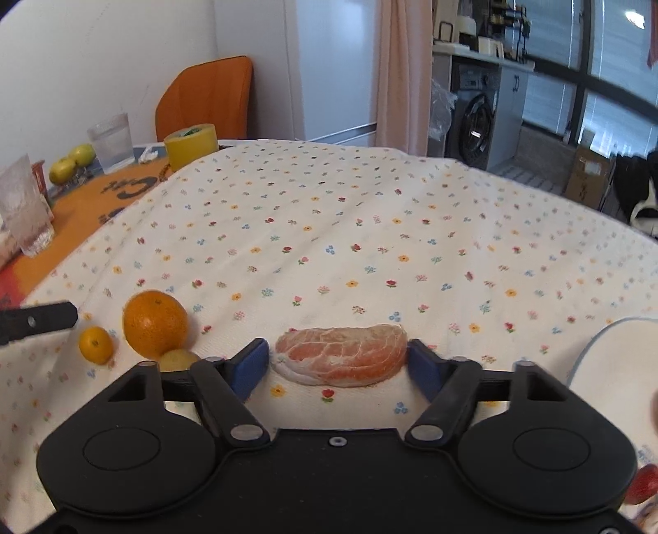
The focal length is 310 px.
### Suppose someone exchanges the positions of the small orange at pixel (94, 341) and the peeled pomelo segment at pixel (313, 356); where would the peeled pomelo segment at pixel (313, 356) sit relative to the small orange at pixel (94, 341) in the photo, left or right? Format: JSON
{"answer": "left"}

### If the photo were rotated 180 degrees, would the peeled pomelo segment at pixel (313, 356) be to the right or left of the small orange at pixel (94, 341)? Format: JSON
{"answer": "left"}

